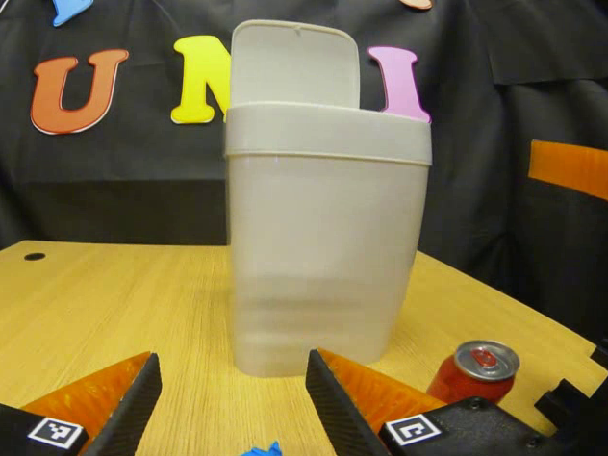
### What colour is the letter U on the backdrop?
The letter U is orange.

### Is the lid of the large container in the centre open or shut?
The lid of the container is open.

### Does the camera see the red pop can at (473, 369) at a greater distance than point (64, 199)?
no

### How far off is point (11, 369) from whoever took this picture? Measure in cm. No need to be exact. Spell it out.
seventeen centimetres

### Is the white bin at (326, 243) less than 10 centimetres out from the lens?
no

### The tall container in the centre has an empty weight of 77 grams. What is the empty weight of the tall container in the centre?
The empty weight of the tall container is 77 grams.

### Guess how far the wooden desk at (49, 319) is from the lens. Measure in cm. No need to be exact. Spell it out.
twenty-eight centimetres

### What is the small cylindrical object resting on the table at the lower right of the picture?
A drink can.

